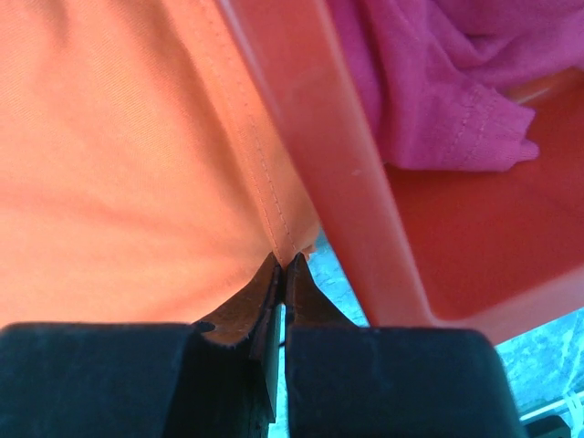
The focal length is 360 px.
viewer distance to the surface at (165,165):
13.1 cm.
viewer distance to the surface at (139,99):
11.9 cm.
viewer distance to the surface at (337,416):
2.9 cm.
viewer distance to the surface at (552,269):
8.2 cm.
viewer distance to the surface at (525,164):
11.3 cm.
